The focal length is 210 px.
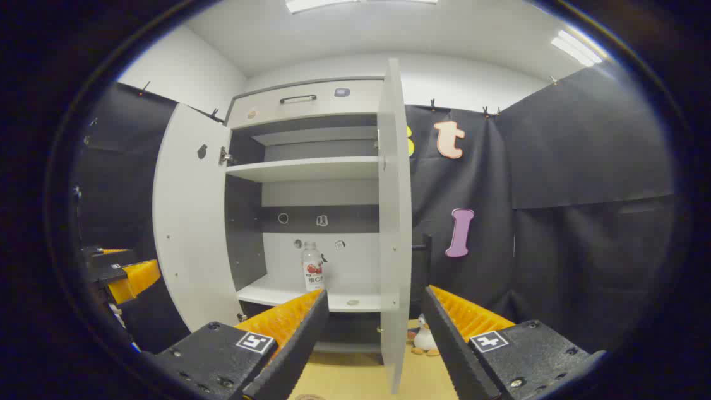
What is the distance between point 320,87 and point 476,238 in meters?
1.059

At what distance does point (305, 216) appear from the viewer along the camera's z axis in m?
0.747

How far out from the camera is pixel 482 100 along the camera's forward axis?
1.018 meters

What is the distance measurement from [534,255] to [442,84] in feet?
4.432

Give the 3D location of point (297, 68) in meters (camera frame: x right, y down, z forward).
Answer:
(-0.511, -1.248, 1.276)

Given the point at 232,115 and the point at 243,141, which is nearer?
the point at 232,115

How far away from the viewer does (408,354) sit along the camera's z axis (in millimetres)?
574

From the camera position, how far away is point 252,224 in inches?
26.29

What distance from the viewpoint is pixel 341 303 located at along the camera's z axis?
53.4cm

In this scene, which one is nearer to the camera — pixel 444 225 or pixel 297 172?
pixel 297 172

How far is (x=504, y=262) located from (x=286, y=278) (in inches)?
45.04

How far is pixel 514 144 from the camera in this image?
0.822 m

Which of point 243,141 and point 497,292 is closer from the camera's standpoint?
point 243,141

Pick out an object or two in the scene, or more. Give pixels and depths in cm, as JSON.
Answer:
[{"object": "bottle", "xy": [312, 267], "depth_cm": 59.3}, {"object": "small white toy duck", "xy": [423, 341], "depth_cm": 57.1}]

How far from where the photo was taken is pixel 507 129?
856 millimetres

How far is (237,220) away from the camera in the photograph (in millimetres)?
571

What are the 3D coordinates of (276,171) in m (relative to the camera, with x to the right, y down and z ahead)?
(-0.238, -0.098, 0.572)

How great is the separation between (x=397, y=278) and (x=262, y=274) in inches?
25.67
